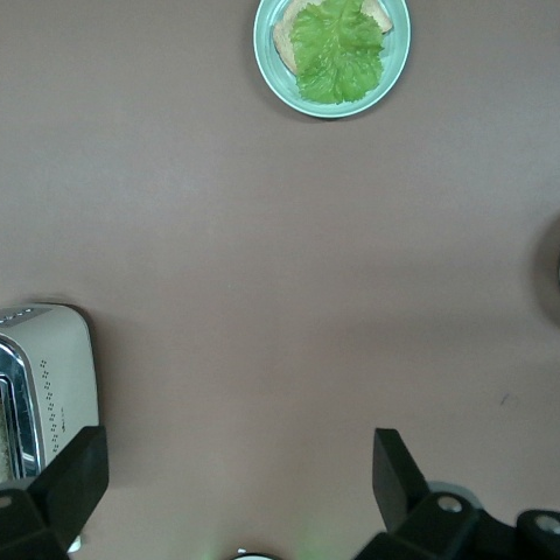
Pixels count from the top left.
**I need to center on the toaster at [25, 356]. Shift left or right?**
Left

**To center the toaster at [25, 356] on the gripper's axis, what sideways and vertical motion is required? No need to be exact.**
Left: 258 millimeters and down: 45 millimeters

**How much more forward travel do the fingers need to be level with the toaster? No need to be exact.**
326 millimeters

